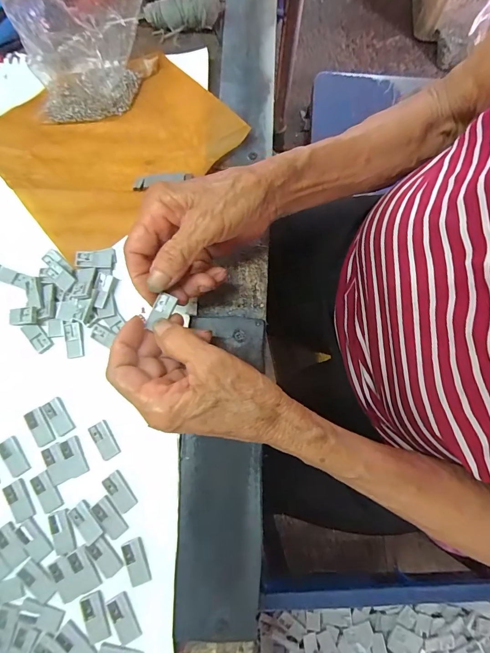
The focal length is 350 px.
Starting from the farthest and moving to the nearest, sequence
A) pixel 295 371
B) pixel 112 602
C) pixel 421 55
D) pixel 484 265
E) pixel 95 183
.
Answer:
pixel 421 55 > pixel 295 371 > pixel 95 183 > pixel 112 602 > pixel 484 265

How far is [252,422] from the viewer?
0.197 meters

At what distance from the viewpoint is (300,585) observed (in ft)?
1.098

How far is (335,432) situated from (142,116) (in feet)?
1.070

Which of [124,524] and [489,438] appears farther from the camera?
[124,524]

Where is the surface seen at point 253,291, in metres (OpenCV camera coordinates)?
(0.007, -0.029, 0.287)

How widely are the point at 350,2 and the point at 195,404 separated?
1.677 m

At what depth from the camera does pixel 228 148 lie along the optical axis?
303 millimetres

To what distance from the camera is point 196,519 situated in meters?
0.232

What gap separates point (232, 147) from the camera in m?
0.303

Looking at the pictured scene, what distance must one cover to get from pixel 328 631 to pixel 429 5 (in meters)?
1.672

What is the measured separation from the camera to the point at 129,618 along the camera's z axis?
0.230 meters

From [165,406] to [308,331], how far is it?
12.12 inches

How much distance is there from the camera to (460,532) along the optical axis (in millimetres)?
216

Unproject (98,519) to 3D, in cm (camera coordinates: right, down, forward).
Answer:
(-10.3, 13.6, 24.3)

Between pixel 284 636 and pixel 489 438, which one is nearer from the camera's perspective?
pixel 489 438

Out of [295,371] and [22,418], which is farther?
[295,371]

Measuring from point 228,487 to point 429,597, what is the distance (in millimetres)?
246

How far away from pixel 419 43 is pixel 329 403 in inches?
57.07

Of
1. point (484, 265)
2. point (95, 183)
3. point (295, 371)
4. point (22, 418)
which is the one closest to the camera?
point (484, 265)

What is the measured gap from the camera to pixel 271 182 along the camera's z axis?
0.755 ft

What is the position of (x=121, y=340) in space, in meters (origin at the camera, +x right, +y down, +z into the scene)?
(-0.077, 0.009, 0.216)

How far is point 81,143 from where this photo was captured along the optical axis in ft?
1.059
